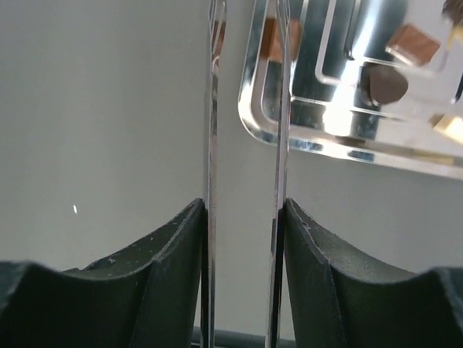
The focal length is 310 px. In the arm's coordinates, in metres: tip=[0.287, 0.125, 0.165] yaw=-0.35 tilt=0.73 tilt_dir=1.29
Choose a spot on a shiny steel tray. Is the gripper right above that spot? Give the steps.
Shiny steel tray: at (350, 11)
Spot straight below the gripper: (255, 159)
Gap right in the picture ≈ 0.081 m
Gap up in the picture ≈ 0.133 m
Picture right, in the arm's axes = (cos(yaw), sin(yaw)) = (cos(-0.35), sin(-0.35)) = (0.939, -0.343)
Picture up, in the arm's axes = (-sin(yaw), cos(yaw)) = (0.343, 0.939)
Move = gap right * picture right + gap up * picture up = 0.081 * (0.939, -0.343) + 0.133 * (0.343, 0.939) = (0.122, 0.097) m
Goal = tip + move = (0.287, 0.125) + (0.122, 0.097) = (0.409, 0.222) m
Distance to move = sqrt(0.122^2 + 0.097^2) = 0.156 m
Lined up (within 0.02 m)? 0.156 >= 0.02, so no
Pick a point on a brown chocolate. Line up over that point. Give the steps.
Brown chocolate: at (409, 45)
Spot straight below the gripper: (255, 159)
Gap right in the picture ≈ 0.129 m
Gap up in the picture ≈ 0.101 m
Picture right, in the arm's axes = (cos(yaw), sin(yaw)) = (cos(-0.35), sin(-0.35)) = (0.939, -0.343)
Picture up, in the arm's axes = (-sin(yaw), cos(yaw)) = (0.343, 0.939)
Move = gap right * picture right + gap up * picture up = 0.129 * (0.939, -0.343) + 0.101 * (0.343, 0.939) = (0.156, 0.051) m
Goal = tip + move = (0.287, 0.125) + (0.156, 0.051) = (0.443, 0.176) m
Distance to move = sqrt(0.156^2 + 0.051^2) = 0.164 m
Lined up before the move (within 0.02 m)? 0.164 >= 0.02, so no
